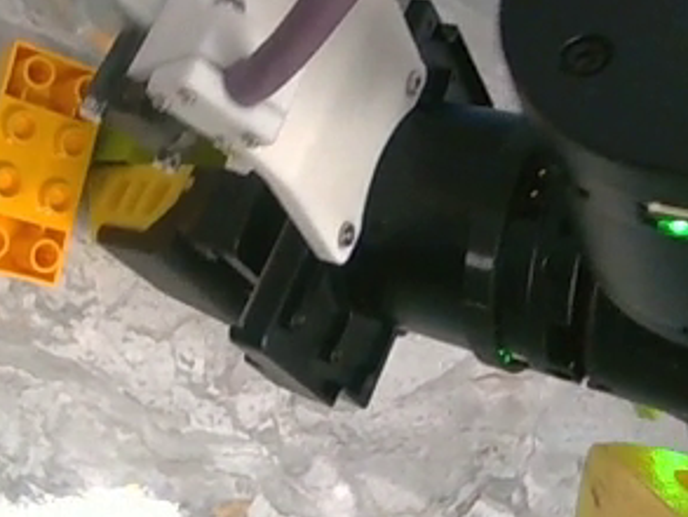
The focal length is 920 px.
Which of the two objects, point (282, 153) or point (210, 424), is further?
point (210, 424)

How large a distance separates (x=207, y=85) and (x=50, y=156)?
0.104 meters

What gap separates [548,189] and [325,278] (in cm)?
5.4

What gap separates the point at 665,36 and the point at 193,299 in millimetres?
165

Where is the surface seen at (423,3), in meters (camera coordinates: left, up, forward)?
(-0.020, 0.063, 0.225)

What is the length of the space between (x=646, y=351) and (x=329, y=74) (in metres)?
0.083

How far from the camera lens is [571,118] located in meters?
0.120

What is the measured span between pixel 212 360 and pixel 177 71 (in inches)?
6.73

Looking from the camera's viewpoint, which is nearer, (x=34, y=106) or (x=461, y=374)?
(x=34, y=106)

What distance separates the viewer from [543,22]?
12.6cm

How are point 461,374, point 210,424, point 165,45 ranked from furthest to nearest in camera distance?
point 461,374 > point 210,424 > point 165,45

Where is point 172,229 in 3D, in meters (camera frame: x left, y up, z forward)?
(0.042, 0.007, 0.224)

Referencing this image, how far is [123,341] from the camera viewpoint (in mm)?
292

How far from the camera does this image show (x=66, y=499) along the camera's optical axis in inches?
11.15

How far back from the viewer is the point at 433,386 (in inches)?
15.42

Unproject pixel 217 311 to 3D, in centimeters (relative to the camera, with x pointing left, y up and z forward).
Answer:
(3.5, -1.4, 25.5)

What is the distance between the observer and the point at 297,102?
18.3cm

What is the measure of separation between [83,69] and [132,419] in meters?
0.114

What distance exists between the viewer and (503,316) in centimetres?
20.3

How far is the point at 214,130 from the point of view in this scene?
0.170 m

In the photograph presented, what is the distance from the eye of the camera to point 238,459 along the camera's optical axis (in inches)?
12.86

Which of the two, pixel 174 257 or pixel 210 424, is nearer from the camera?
pixel 174 257

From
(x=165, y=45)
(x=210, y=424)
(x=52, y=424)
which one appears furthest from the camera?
(x=210, y=424)
